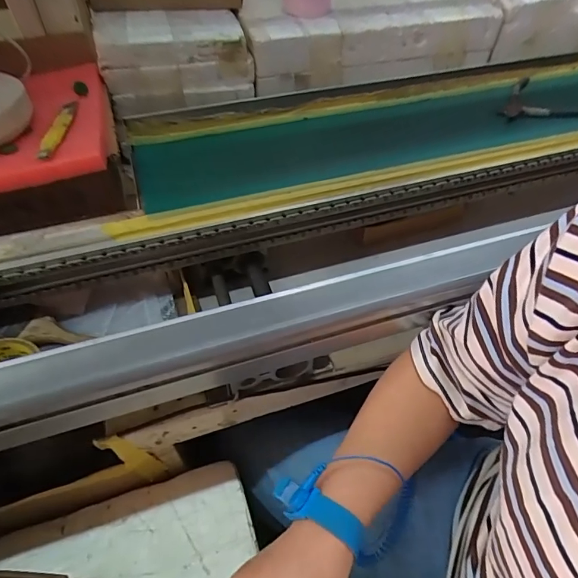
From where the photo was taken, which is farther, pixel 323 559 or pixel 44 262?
pixel 44 262

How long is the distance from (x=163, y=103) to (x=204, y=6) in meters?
0.19

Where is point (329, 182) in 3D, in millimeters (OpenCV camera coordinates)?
(46, -120, 468)

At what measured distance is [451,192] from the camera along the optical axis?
51.2 centimetres

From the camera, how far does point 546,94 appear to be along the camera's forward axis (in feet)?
2.04

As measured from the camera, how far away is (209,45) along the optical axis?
60.1cm

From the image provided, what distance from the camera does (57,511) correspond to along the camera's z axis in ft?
1.53

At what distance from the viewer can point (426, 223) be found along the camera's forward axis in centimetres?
57.6

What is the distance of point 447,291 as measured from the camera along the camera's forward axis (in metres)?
0.39

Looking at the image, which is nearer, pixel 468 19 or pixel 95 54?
pixel 95 54

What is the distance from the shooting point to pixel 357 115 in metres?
0.59

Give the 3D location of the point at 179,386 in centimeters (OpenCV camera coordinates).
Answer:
(-9.2, 8.2, 35.2)

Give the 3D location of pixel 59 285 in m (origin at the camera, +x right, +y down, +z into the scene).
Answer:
(-0.233, -0.004, 0.425)

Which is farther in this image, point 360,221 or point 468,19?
point 468,19

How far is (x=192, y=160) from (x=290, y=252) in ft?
0.53

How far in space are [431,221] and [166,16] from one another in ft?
1.63

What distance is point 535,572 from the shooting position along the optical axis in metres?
0.22

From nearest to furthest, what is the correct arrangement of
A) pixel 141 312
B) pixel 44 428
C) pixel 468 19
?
pixel 44 428
pixel 141 312
pixel 468 19

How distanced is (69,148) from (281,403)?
1.171 ft

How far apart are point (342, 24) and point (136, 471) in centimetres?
69.6

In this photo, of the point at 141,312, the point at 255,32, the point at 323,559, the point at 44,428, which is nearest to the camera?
the point at 323,559

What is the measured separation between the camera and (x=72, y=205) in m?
0.52

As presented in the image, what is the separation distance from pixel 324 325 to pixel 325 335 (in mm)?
14
